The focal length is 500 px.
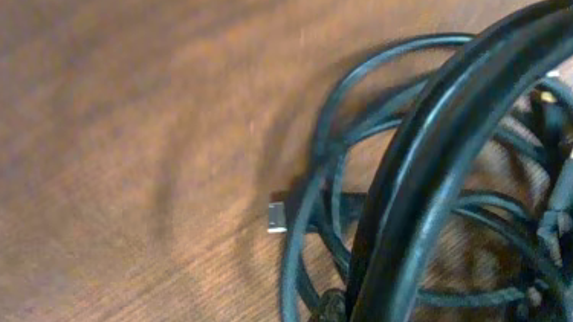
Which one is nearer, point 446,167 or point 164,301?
point 446,167

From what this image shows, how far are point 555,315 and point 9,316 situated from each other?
0.20 metres

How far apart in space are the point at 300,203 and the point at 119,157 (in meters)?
0.07

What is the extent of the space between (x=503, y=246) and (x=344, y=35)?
4.31 inches

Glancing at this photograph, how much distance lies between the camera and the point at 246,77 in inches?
8.05

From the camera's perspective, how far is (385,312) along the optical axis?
2.71 inches

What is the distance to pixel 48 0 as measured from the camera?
21.0 centimetres

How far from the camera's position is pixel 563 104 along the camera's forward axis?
18.8 centimetres

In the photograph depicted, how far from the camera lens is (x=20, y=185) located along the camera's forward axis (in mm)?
202

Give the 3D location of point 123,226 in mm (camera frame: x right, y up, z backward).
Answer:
(-60, -24, -199)

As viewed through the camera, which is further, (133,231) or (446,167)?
(133,231)

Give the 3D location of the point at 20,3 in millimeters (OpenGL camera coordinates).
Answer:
(-103, 62, -210)

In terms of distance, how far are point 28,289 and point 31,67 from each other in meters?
0.08

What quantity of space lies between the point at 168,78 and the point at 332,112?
2.60 inches

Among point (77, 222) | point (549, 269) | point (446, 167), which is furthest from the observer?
point (77, 222)

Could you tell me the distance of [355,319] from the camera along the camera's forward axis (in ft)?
0.23

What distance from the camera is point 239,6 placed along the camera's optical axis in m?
0.21

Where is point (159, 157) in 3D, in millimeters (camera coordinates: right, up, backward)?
(-48, 1, -202)

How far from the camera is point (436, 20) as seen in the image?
205 mm

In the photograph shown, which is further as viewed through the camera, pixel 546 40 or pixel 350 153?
pixel 350 153

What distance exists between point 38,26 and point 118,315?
115mm

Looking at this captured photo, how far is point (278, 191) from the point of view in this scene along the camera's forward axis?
0.652ft

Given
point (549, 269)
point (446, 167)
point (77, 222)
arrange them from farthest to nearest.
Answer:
point (77, 222) > point (549, 269) > point (446, 167)
